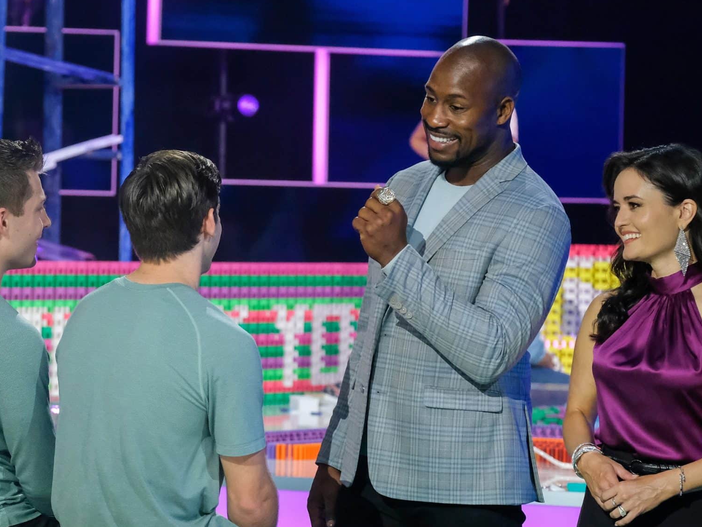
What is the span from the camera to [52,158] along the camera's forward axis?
7.36m

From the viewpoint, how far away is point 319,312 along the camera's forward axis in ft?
19.2

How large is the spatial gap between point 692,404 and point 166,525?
892 millimetres

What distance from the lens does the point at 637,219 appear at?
7.69 feet

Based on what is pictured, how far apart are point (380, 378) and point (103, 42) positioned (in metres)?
6.02

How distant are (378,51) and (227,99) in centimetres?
95

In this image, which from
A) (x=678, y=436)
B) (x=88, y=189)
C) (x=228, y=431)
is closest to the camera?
(x=228, y=431)

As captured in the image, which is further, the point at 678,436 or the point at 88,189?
the point at 88,189

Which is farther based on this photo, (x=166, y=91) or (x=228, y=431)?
(x=166, y=91)

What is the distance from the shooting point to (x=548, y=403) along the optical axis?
18.6 ft

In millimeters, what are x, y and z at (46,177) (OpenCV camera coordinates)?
(-1618, -460, 7369)

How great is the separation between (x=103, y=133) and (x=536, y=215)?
600 centimetres

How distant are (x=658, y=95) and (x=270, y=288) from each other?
3.58 m

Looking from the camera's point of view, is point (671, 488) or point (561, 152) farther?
point (561, 152)

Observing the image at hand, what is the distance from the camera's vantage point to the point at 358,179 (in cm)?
847

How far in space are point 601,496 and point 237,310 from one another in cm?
346

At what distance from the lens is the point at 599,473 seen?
227 centimetres

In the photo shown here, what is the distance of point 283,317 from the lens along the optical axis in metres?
5.73

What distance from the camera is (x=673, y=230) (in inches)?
92.3

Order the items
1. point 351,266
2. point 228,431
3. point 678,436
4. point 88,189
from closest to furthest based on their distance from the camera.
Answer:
point 228,431 → point 678,436 → point 351,266 → point 88,189

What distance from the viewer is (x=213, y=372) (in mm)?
1903

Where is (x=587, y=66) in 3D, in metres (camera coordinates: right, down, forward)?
(1.39, -1.16, 8.37)

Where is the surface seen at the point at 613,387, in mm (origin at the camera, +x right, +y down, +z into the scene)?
(432, 204, 2327)
